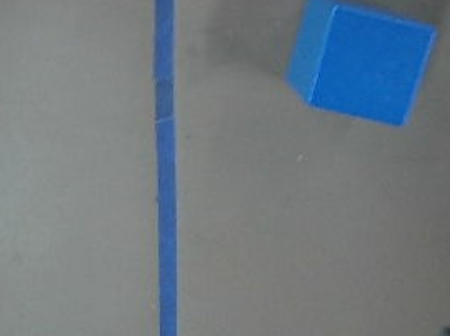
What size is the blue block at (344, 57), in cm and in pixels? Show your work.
Real span ≈ 6.2 cm
Edge pixels: (295, 44), (420, 79)
Span in pixels = √((420 - 295)² + (79 - 44)²) = 130 px
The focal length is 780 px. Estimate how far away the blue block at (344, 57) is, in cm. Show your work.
Distance from the camera = focal length × real span / span in pixels = 780 × 6.2 / 130 = 37.2 cm
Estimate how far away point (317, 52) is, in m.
0.358
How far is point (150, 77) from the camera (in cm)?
40.3
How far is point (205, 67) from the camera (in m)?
0.403
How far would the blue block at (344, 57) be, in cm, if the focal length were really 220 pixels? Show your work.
Distance from the camera = focal length × real span / span in pixels = 220 × 6.2 / 130 = 10.5 cm
